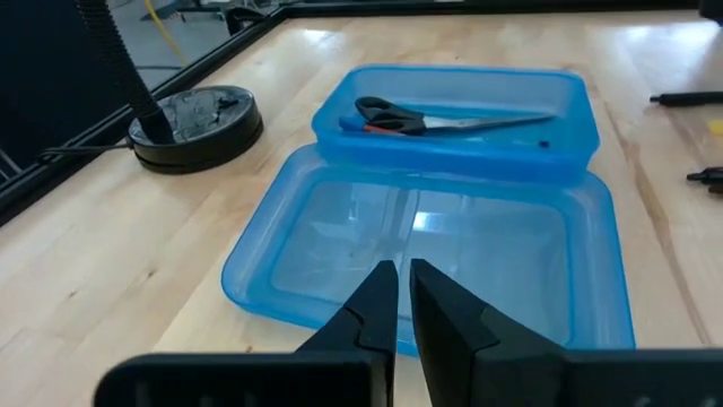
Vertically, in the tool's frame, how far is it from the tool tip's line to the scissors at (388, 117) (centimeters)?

1.8 cm up.

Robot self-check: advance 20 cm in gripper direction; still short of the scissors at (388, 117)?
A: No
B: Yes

B

